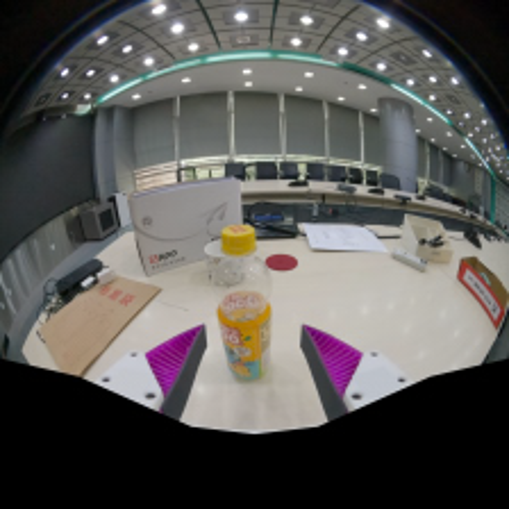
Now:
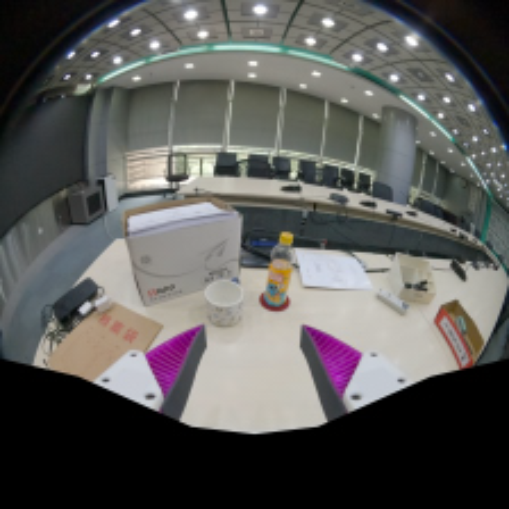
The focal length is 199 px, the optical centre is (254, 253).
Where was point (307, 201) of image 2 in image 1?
[315, 192]
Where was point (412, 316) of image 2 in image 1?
[432, 274]
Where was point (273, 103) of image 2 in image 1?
[273, 109]
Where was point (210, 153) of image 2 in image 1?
[218, 164]
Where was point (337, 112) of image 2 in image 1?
[336, 111]
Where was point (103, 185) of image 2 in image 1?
[114, 201]
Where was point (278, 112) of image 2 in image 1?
[279, 118]
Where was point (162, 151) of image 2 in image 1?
[170, 166]
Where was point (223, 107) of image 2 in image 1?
[225, 119]
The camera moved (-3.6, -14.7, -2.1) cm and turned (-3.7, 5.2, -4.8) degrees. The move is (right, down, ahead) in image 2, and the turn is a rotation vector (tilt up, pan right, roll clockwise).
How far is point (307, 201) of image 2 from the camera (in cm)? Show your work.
Same point in image 1: (315, 192)
Lens distortion: too large to triangulate
Depth by eye ≈ 176.4 cm
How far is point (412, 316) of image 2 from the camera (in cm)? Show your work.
Same point in image 1: (432, 274)
Lens distortion: too large to triangulate
Depth by eye ≈ 50.8 cm
